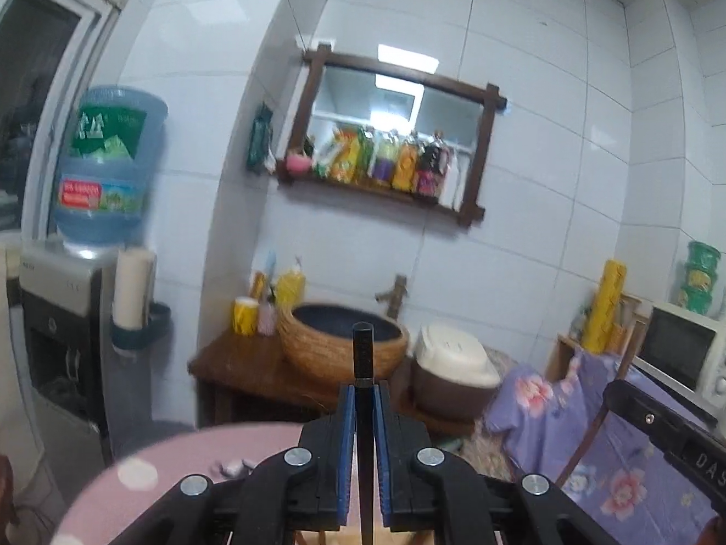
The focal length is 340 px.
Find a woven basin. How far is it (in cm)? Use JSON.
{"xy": [322, 360], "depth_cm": 84.9}
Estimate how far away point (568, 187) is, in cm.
114.4
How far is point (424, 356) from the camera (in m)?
0.83
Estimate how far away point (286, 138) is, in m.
1.11
